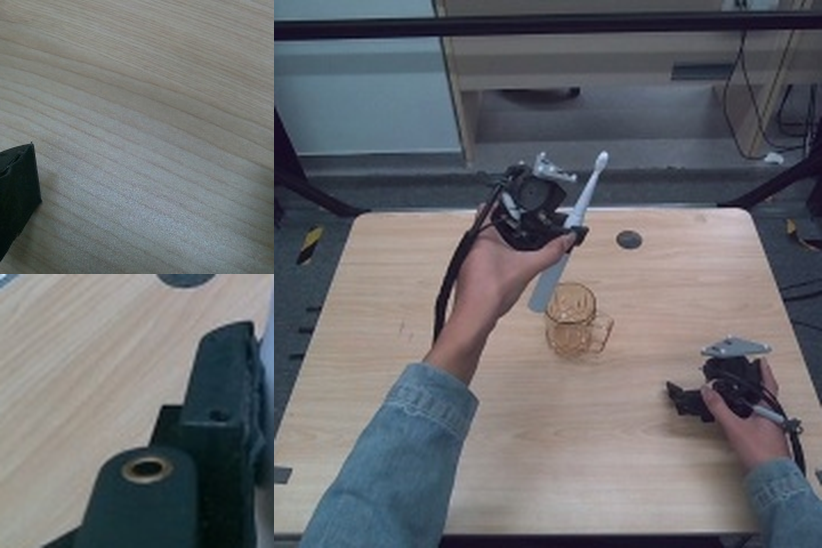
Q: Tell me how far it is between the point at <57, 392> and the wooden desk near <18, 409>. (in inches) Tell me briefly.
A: 1.0 inches or so.
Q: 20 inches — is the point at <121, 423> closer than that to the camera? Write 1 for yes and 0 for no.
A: 1
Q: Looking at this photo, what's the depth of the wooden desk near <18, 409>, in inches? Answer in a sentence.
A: It's roughly 16.3 inches from the lens.
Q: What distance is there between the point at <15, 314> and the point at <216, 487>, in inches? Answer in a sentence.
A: It comes to 15.4 inches.
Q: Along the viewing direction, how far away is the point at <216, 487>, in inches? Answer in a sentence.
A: It's 3.1 inches away.
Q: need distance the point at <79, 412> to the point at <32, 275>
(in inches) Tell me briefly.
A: ~4.9 inches
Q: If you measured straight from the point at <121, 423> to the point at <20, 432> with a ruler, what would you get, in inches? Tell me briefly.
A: About 2.5 inches.
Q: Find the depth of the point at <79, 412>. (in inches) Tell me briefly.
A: Looks like 15.8 inches.
